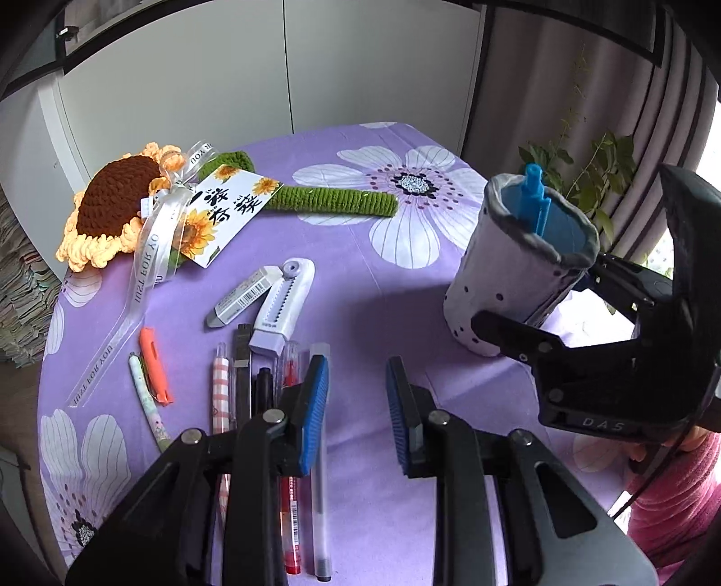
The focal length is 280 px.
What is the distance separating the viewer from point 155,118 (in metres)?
0.374

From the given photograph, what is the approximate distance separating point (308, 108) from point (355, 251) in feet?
1.690

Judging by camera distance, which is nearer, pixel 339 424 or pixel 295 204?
pixel 339 424

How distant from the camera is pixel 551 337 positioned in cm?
10.9

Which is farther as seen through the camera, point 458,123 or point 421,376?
point 458,123

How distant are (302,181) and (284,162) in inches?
2.54

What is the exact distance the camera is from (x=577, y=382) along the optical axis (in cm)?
8.8

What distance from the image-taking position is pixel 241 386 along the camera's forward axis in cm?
15.3

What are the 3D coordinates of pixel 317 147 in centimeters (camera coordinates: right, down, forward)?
(-6.5, -21.2, 35.5)

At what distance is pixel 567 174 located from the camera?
0.452 m

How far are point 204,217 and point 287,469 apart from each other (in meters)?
0.226

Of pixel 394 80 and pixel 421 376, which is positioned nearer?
pixel 421 376

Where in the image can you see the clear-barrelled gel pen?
(320, 450)

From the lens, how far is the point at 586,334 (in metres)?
0.181

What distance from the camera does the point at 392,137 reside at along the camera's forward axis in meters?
0.385

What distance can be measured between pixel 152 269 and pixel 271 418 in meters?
0.184

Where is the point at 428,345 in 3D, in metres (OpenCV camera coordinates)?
(0.044, 0.034, 0.179)

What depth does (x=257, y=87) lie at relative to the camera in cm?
44.0
